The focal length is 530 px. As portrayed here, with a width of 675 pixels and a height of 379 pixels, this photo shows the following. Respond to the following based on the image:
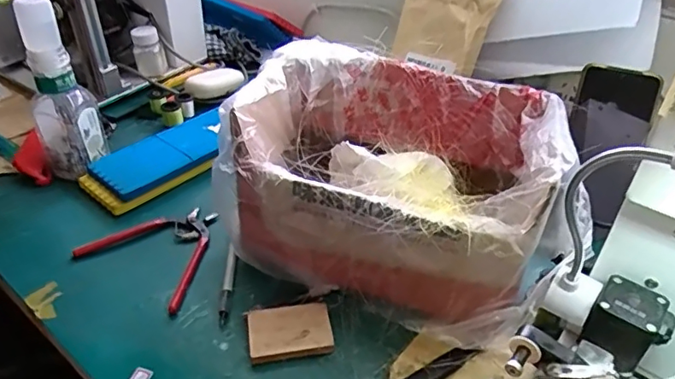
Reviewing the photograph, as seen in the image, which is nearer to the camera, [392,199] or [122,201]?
[392,199]

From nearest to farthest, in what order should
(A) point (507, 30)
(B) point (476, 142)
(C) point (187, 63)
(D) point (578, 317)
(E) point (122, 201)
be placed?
1. (D) point (578, 317)
2. (B) point (476, 142)
3. (E) point (122, 201)
4. (A) point (507, 30)
5. (C) point (187, 63)

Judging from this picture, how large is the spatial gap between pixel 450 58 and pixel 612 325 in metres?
0.42

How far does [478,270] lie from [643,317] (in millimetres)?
116

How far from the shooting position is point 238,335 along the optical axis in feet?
1.56

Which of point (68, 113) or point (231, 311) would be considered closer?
point (231, 311)

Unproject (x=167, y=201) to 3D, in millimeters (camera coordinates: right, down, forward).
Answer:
(-194, 13, 604)

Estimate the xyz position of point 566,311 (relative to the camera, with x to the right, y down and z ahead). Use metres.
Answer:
(0.174, 0.092, 0.401)

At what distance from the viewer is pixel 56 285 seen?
494mm

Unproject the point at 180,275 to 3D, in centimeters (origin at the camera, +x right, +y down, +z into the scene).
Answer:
(-15.4, 8.4, 52.0)

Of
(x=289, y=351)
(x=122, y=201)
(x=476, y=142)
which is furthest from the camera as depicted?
(x=122, y=201)

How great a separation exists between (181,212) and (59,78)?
190 millimetres

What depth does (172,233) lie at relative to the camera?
567mm

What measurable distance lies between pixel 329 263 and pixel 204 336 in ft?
0.42

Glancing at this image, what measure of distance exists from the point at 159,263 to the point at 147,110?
30.6cm

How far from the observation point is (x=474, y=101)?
0.52 meters

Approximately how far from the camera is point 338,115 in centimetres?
55.6

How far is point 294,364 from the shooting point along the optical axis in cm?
45.1

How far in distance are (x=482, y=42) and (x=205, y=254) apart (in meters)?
0.43

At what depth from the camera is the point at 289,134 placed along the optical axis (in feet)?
1.78

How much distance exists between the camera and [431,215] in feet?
1.40

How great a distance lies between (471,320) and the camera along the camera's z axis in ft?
1.43

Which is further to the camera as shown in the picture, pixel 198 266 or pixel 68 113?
pixel 68 113
